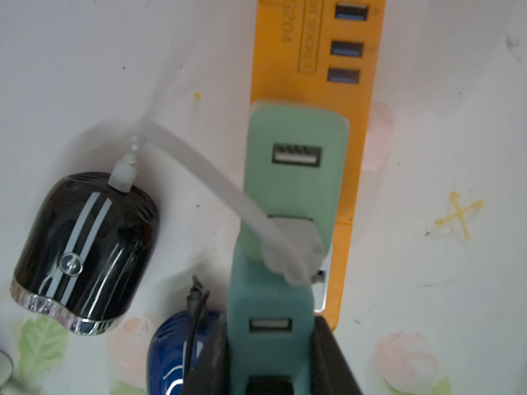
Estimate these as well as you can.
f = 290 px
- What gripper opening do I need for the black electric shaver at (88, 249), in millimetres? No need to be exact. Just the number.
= 58
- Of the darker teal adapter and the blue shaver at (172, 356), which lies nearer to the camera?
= darker teal adapter
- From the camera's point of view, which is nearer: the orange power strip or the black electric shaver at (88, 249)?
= orange power strip
